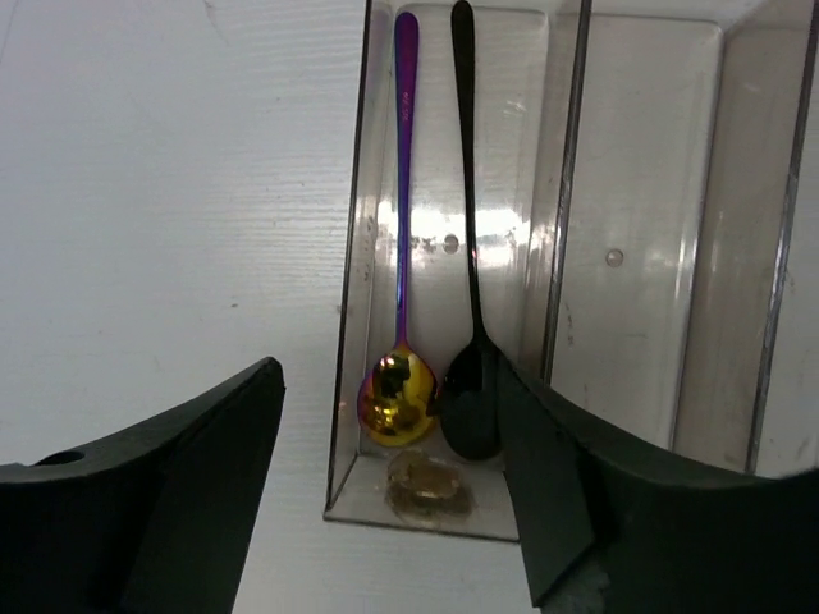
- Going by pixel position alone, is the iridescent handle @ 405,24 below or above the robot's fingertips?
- above
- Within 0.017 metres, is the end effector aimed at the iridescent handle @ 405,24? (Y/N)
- N
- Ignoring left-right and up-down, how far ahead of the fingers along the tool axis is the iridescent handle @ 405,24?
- approx. 0.174 metres
